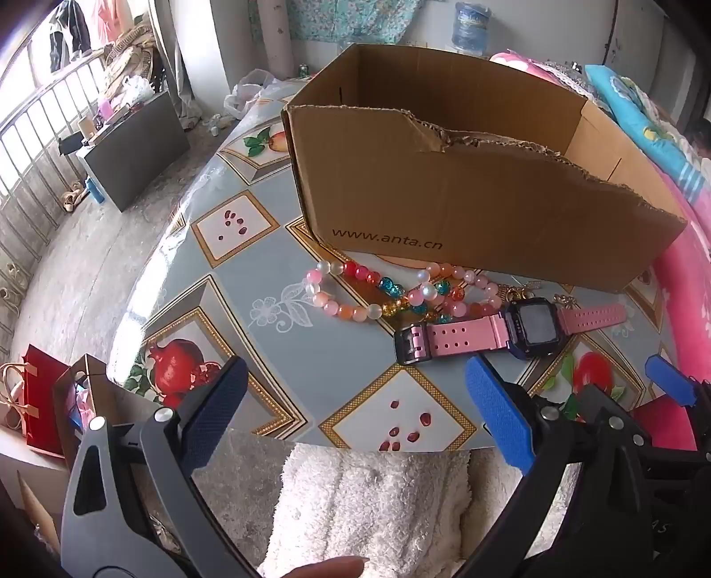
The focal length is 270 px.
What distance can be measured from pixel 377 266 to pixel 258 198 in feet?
0.45

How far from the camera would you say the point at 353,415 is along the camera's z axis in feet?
0.50

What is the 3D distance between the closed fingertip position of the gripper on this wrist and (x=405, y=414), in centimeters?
5.7

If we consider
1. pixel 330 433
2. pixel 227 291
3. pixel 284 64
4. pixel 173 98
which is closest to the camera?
pixel 330 433

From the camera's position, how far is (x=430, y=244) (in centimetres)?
19.4

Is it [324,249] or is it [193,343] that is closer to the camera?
[193,343]

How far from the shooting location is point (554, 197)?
13.1 cm

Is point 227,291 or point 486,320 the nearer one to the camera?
point 486,320

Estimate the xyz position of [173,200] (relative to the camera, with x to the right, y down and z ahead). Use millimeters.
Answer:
(-845, -377, 1003)

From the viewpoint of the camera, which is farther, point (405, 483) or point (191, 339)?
point (191, 339)

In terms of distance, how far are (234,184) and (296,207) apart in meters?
0.09

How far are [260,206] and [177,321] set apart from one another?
129 millimetres

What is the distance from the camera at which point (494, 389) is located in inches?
3.38

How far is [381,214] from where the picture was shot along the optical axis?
0.575 feet

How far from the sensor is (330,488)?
0.15m

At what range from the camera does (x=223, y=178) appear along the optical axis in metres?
0.27

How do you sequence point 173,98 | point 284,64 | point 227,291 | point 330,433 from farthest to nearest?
point 284,64
point 173,98
point 227,291
point 330,433

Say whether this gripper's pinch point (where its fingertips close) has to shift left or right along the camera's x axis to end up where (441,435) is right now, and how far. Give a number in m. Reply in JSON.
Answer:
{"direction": "right", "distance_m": 0.051}

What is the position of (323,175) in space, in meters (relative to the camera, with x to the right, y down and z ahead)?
(-0.020, -0.063, 0.151)

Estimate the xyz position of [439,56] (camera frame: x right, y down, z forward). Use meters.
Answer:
(0.095, -0.265, 0.228)

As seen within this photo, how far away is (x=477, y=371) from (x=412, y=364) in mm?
65

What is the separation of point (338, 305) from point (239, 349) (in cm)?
7.6

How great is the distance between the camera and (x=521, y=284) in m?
0.19

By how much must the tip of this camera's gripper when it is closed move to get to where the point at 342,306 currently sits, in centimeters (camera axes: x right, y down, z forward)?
(-1.0, -1.9, 5.2)

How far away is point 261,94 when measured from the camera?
0.42m

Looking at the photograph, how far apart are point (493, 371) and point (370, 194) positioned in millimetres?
120

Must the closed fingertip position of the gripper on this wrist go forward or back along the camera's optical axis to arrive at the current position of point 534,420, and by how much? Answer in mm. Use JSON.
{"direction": "back", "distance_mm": 66}
